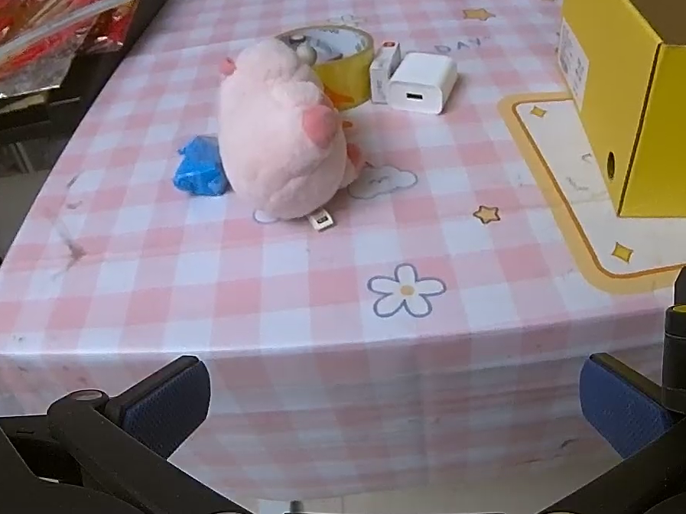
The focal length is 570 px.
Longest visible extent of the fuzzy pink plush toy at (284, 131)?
Approximately 11.1 cm

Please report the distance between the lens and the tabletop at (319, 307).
Approximately 29.5 cm

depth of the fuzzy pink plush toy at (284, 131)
Approximately 29.1 cm

